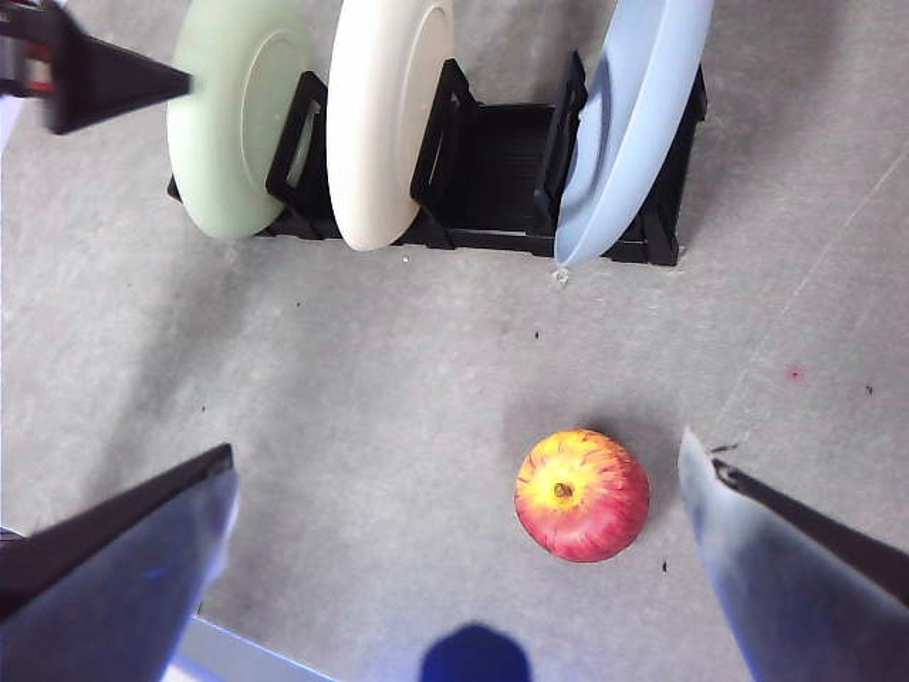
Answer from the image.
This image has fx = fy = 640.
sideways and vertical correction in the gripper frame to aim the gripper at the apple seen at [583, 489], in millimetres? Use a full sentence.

To center the apple seen at [583, 489] on the tool axis, the gripper moves 62 mm to the right and 124 mm down.

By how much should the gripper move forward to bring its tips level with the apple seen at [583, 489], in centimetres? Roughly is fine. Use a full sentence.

The apple seen at [583, 489] lies ahead of the gripper tips, along the gripper axis, by 17 cm.

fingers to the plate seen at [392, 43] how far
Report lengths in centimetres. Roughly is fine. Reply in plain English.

Straight-line range from the fingertips to the plate seen at [392, 43]: 30 cm.

